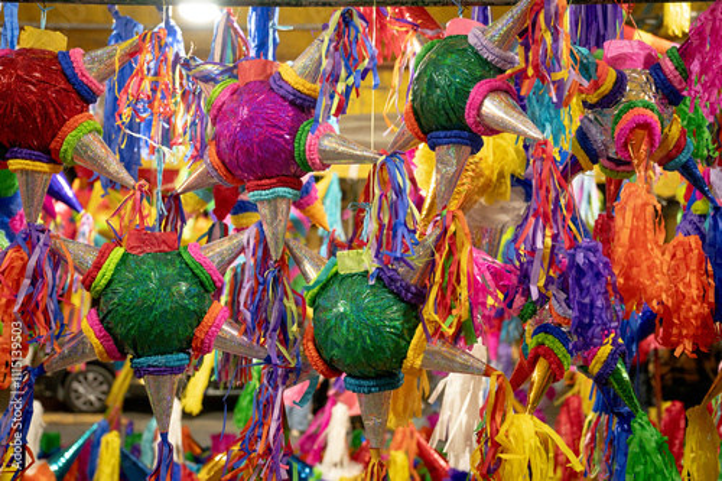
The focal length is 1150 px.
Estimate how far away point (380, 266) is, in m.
2.771
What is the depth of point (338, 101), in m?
2.881
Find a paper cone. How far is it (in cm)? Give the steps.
Location: (454, 360)
Edge pixels: (423, 353), (494, 370)
Size in pixels = √((494 - 423)² + (370 - 353)²) = 73 px
Real size ≈ 17.8 cm
Depth = focal length × real size / size in pixels = 1150 × 17.8 / 73 = 280.4 cm
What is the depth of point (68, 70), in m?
2.915
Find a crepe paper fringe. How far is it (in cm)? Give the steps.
Location: (545, 227)
Edge pixels: (537, 302), (550, 143)
Size in pixels = √((550 - 537)² + (302 - 143)²) = 160 px
Real size ≈ 38.3 cm
Depth = focal length × real size / size in pixels = 1150 × 38.3 / 160 = 275.3 cm
